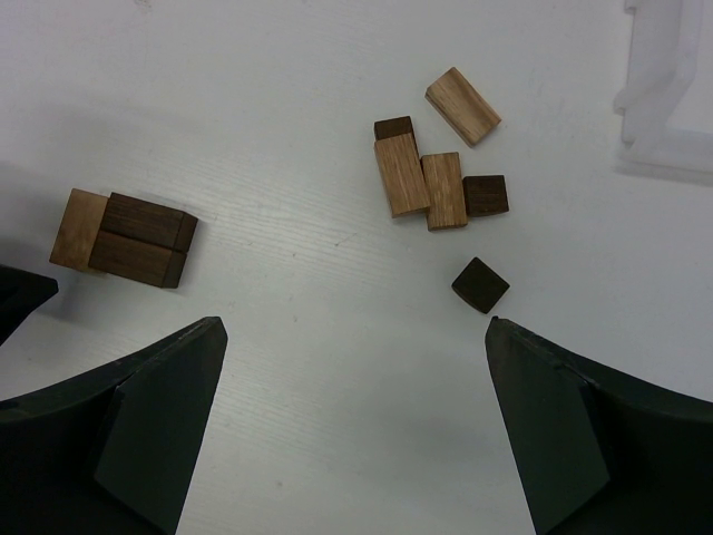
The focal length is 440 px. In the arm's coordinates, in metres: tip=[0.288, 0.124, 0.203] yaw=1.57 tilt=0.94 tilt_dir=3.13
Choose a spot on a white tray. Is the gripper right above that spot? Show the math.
White tray: at (668, 100)
Spot straight below the gripper: (354, 313)
Gap right in the image ≈ 0.223 m
Gap up in the image ≈ 0.147 m
Image right, in the arm's axes = (cos(yaw), sin(yaw)) = (cos(1.57), sin(1.57)) = (0.001, 1.000)
Image up, in the arm's axes = (-sin(yaw), cos(yaw)) = (-1.000, 0.001)
Move = gap right × image right + gap up × image up = 0.223 × (0.001, 1.000) + 0.147 × (-1.000, 0.001) = (-0.147, 0.223) m
Goal = tip + move = (0.288, 0.124) + (-0.147, 0.223) = (0.141, 0.347) m
Length of the move = √((-0.147)² + 0.223²) = 0.267 m
Lined up (within 0.02 m)? 0.267 ≥ 0.02, so no
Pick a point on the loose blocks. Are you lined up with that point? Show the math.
Loose blocks: at (429, 184)
Spot straight below the gripper: (354, 313)
Gap right in the image ≈ 0.060 m
Gap up in the image ≈ 0.100 m
Image right, in the arm's axes = (cos(yaw), sin(yaw)) = (cos(1.57), sin(1.57)) = (0.001, 1.000)
Image up, in the arm's axes = (-sin(yaw), cos(yaw)) = (-1.000, 0.001)
Move = gap right × image right + gap up × image up = 0.060 × (0.001, 1.000) + 0.100 × (-1.000, 0.001) = (-0.100, 0.060) m
Goal = tip + move = (0.288, 0.124) + (-0.100, 0.060) = (0.188, 0.184) m
Length of the move = √((-0.100)² + 0.060²) = 0.117 m
Lined up (within 0.02 m)? 0.117 ≥ 0.02, so no
